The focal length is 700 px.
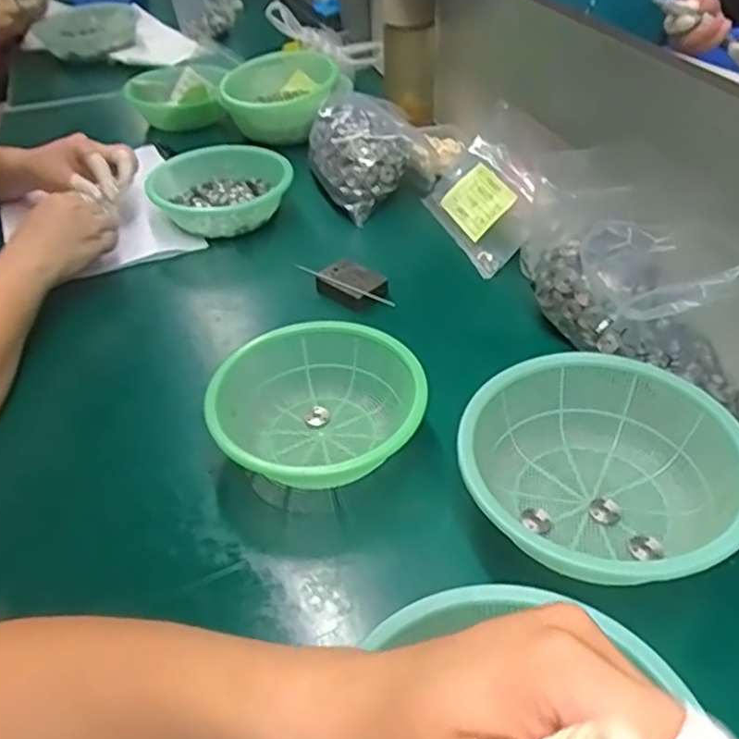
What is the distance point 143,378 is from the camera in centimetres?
65.1

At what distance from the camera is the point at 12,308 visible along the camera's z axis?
678 millimetres

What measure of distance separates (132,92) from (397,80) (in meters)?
0.391

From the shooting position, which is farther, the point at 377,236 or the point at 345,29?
the point at 345,29

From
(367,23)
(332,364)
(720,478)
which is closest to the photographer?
(720,478)

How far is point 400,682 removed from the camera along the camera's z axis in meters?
0.218

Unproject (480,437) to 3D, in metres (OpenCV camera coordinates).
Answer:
(0.083, 0.051, 0.529)

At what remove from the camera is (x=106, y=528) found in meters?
0.534

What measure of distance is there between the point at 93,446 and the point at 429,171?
514mm

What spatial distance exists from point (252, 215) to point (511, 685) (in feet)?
2.277

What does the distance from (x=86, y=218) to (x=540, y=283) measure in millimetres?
464

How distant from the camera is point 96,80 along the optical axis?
1235 millimetres

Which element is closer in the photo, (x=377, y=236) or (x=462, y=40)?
(x=377, y=236)

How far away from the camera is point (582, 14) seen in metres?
1.029

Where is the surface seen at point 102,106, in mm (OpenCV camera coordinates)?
(-417, -410, 1091)

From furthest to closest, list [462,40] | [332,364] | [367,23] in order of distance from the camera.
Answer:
[367,23] > [462,40] > [332,364]

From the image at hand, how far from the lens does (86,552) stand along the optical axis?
53.4cm

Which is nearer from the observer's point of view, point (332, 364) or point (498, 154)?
point (332, 364)

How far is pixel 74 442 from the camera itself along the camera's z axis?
60.0 centimetres

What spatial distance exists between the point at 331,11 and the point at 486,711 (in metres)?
1.429

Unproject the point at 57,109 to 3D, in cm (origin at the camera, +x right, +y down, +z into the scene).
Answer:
(-49.5, -41.3, 111.1)

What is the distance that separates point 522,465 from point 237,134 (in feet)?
2.357

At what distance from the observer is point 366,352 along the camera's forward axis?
612mm
